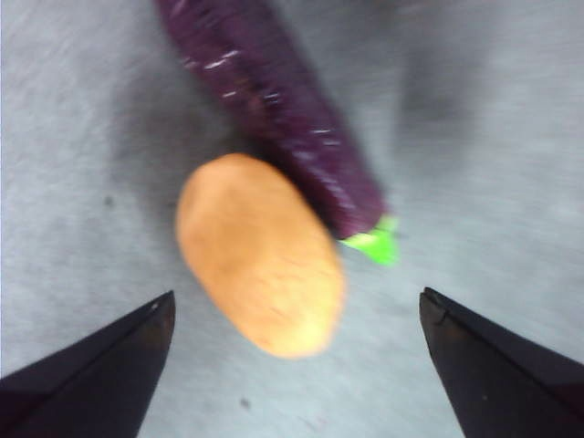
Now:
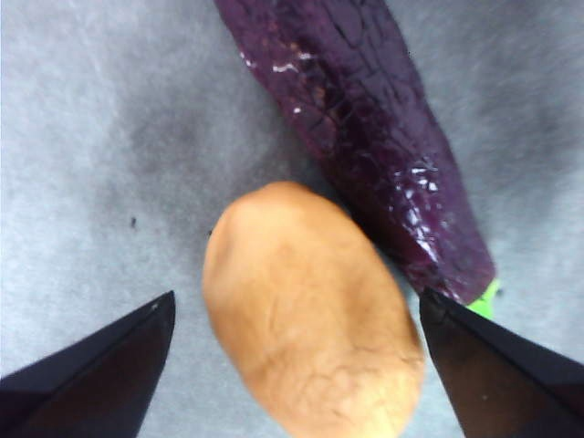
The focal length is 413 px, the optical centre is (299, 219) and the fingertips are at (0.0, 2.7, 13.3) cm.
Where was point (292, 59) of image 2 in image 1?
[222, 57]
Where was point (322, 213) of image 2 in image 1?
[259, 170]
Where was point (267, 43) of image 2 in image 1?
[204, 47]
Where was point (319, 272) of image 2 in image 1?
[258, 209]
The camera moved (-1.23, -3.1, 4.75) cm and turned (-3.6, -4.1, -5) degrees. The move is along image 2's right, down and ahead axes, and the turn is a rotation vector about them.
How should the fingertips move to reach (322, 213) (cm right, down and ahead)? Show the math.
Same point in image 1: (259, 170)
Lens distortion: small
Corrected for the turn = (259, 170) rotated by (3.6, 4.1, 5) degrees = (294, 142)
Parallax in y = 142 - 213 = -71 px
Pixels from centre = 142 - 219 = -77 px
Depth = (focal length * move down - pixels from centre * move ahead) / parallax = (413 * (-3.1) - (-77) * 4.75) / (-71) = (-1280.3 - (-365.75)) / (-71) = -914.55 / (-71) = 12.9 cm
Right of the camera = (x - centre x) * depth / focal length = (322 - 299) * 12.9 / 413 = 0.7 cm
Down from the camera = (y - centre y) * depth / focal length = (213 - 219) * 12.9 / 413 = -0.2 cm
Offset = (right, down, depth) - fingertips = (0.7, -0.2, 12.9) - (0.0, 2.7, 13.3) = (0.7, -2.9, -0.4) cm
Is that point where the fingertips would close? no
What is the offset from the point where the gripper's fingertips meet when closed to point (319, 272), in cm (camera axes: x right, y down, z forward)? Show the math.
Same point in image 1: (258, 209)
Lens distortion: small
Corrected for the turn = (258, 209) rotated by (3.6, 4.1, 5) degrees = (290, 181)
Parallax in y = 181 - 272 = -91 px
Pixels from centre = 181 - 219 = -38 px
Depth = (focal length * move down - pixels from centre * move ahead) / parallax = (413 * (-3.1) - (-38) * 4.75) / (-91) = (-1280.3 - (-180.5)) / (-91) = -1099.8 / (-91) = 12.1 cm
Right of the camera = (x - centre x) * depth / focal length = (319 - 299) * 12.1 / 413 = 0.6 cm
Down from the camera = (y - centre y) * depth / focal length = (272 - 219) * 12.1 / 413 = 1.6 cm
Offset = (right, down, depth) - fingertips = (0.6, 1.6, 12.1) - (0.0, 2.7, 13.3) = (0.6, -1.1, -1.2) cm
Is that point where the fingertips would close? maybe
